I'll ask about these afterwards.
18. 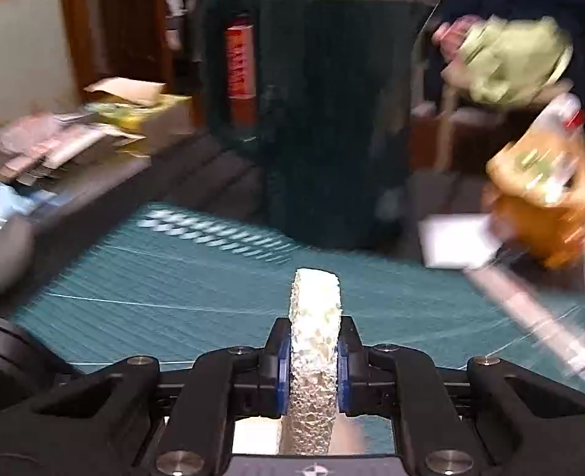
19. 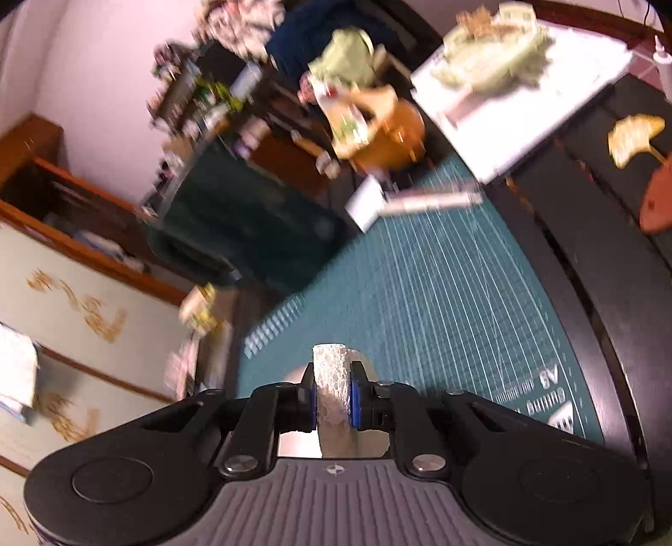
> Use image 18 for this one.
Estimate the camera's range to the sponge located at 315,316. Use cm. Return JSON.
{"answer_cm": 11.8}
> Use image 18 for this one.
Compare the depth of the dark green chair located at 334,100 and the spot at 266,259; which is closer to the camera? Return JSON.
{"answer": "dark green chair located at 334,100"}
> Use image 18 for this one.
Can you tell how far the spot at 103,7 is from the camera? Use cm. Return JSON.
{"answer_cm": 239.6}
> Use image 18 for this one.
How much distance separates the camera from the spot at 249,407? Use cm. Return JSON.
{"answer_cm": 9.1}
